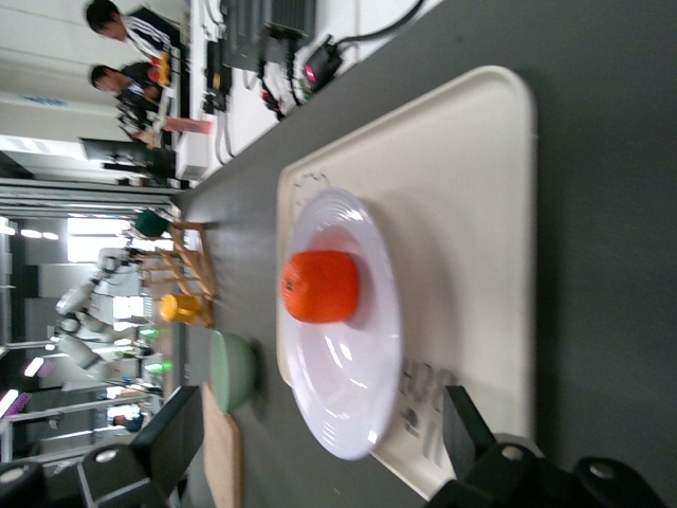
Question: Can the camera see the tray right now?
Answer: Yes.

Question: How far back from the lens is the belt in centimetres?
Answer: No belt in view.

Question: Please report the distance between the lens and the orange. Measure in centimetres.
Answer: About 33.9 cm.

Question: Tell me the distance from the viewpoint to the plate. Measure in centimetres.
Answer: About 35.8 cm.

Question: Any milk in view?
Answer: No.

Question: How far from the surface at (413,100) is the surface at (454,176) in centimetres?
Answer: About 7.9 cm.

